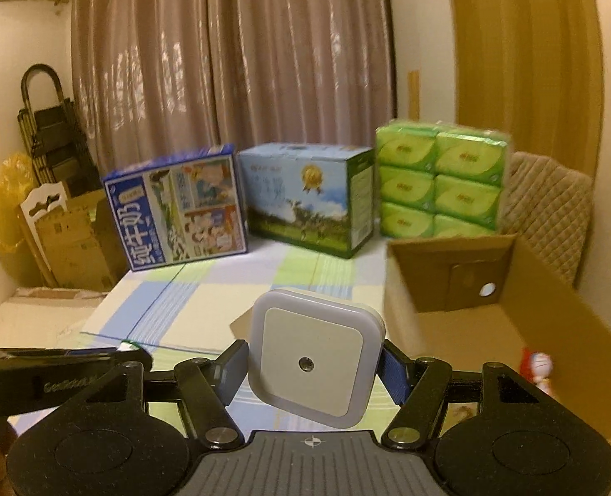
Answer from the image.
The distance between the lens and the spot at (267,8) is 1190 mm.
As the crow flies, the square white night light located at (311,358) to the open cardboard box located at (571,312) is 341 mm.
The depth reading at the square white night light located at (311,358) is 119 mm.
